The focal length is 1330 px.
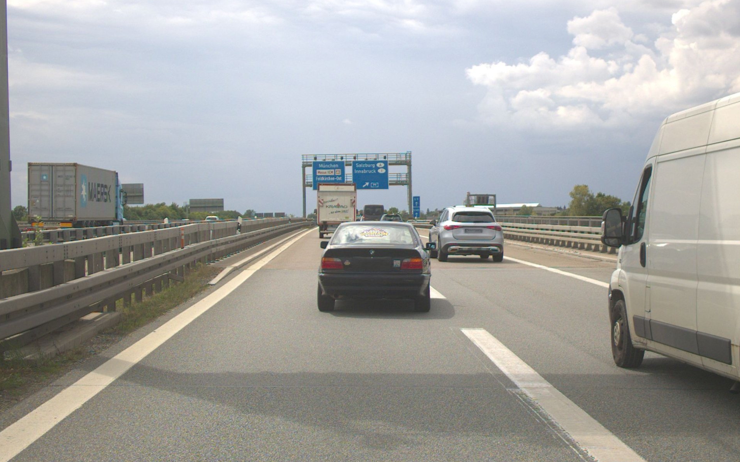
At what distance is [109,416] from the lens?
32.4 feet

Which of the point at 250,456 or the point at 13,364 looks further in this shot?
the point at 13,364

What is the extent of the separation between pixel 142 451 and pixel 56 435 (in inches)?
36.8

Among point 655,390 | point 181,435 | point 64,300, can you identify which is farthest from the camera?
point 64,300

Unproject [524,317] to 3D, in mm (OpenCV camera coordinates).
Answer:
(2234, 1241, 19283)

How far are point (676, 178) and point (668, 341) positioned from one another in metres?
1.42

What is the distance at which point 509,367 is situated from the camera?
13023 mm

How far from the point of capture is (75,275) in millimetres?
15718

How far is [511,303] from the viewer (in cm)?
2197

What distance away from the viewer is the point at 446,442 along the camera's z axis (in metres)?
8.77

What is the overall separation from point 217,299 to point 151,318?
3647 mm

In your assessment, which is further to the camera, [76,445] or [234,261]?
[234,261]

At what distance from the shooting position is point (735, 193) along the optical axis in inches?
381

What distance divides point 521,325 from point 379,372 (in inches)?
222

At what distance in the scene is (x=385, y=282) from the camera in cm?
1795

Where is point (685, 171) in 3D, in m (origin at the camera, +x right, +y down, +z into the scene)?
(2.61, -0.49, 11.00)

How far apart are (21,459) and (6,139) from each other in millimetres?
7486

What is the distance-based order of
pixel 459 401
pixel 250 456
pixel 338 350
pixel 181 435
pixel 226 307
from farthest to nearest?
pixel 226 307 > pixel 338 350 > pixel 459 401 > pixel 181 435 > pixel 250 456

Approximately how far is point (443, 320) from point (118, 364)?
6389mm

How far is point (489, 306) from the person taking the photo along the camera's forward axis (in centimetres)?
2132

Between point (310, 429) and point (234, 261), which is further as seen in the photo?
point (234, 261)

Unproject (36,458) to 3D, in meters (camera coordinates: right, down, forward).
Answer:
(-2.04, 1.39, 8.14)

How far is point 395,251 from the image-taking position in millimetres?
18117
